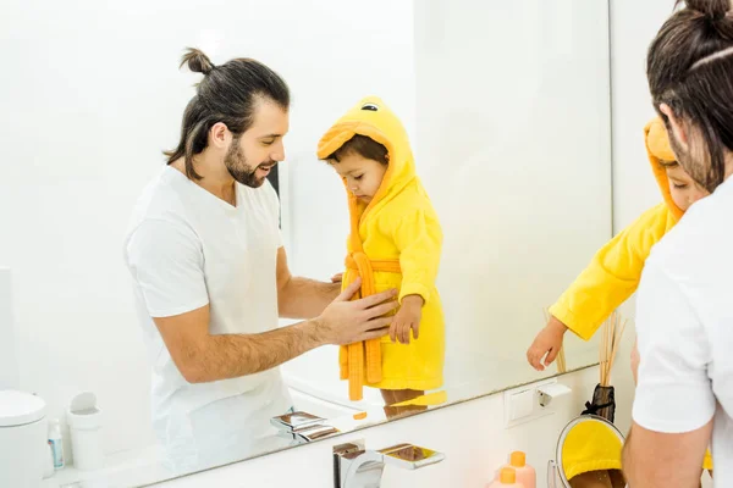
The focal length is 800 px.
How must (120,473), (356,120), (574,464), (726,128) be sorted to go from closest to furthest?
(726,128) → (120,473) → (356,120) → (574,464)

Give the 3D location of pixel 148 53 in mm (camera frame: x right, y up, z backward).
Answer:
(-277, 243, -1013)

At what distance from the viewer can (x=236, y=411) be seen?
1.13 metres

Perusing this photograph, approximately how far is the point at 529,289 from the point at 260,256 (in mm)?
730

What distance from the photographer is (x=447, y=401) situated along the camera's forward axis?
141 centimetres

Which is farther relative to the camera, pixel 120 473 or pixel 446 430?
pixel 446 430

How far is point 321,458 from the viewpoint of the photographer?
4.02ft

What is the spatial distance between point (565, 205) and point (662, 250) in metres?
0.90

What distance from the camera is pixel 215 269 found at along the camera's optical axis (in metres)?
1.10

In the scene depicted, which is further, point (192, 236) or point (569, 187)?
point (569, 187)

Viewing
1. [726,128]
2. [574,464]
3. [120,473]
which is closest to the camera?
[726,128]

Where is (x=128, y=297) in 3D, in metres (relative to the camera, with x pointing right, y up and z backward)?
(-0.30, -0.07, -1.01)

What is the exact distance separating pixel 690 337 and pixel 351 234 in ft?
1.87

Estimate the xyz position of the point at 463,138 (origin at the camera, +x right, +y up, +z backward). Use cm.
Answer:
(18, 20, -148)

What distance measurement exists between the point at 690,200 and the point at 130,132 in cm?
90

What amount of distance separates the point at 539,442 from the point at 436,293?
448 mm

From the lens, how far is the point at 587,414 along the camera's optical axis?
5.20 ft

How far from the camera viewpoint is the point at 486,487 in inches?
56.4

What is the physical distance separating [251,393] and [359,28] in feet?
1.89

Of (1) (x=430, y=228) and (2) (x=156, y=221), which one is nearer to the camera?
(2) (x=156, y=221)

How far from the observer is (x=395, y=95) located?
1292 mm

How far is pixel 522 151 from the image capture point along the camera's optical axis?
164 cm

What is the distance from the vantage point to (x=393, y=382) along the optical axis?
1310 mm
